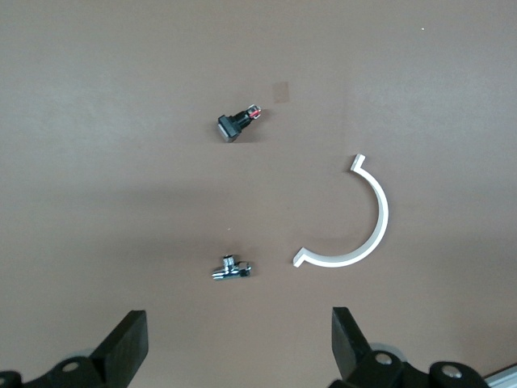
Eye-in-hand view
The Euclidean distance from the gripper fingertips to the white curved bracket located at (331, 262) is 0.343 m.
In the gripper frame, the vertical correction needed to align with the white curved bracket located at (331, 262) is 0.066 m down.
